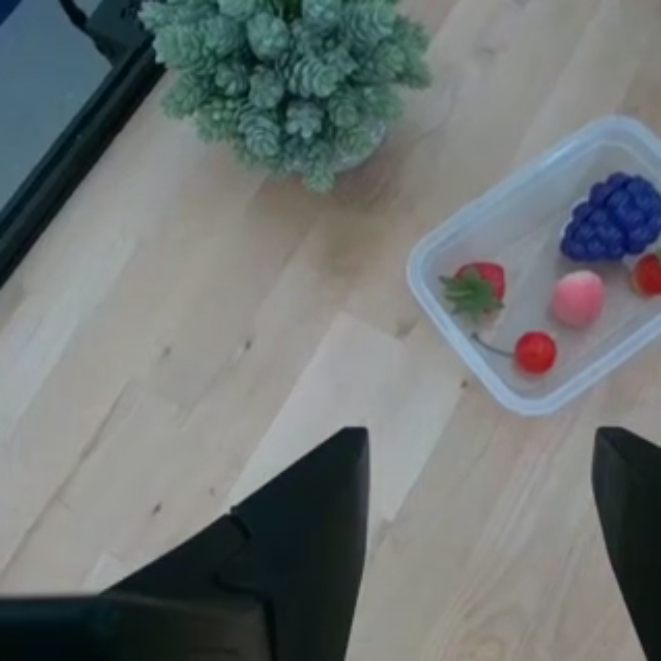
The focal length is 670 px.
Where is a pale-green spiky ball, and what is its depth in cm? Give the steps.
Position in the image: (289, 46)
Edge pixels: (177, 78), (429, 78)
Span in the image = 429 - 177 = 252 px
Actual span ≈ 14.0 cm
Distance = focal length * actual span / span in the image = 670 * 14.0 / 252 = 37.2 cm
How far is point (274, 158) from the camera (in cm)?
37.6
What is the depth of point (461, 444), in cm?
40.1
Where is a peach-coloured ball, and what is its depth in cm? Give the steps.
Position in the image: (579, 291)
Edge pixels: (578, 272), (578, 328)
Span in the image = 328 - 272 = 56 px
Actual span ≈ 3.5 cm
Distance = focal length * actual span / span in the image = 670 * 3.5 / 56 = 41.9 cm
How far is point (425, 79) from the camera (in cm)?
39.3
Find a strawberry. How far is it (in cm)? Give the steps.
Position in the image: (473, 289)
Edge pixels: (469, 263), (483, 315)
Span in the image = sqrt((483 - 469)^2 + (315 - 263)^2) = 54 px
Actual span ≈ 3.2 cm
Distance = focal length * actual span / span in the image = 670 * 3.2 / 54 = 39.7 cm
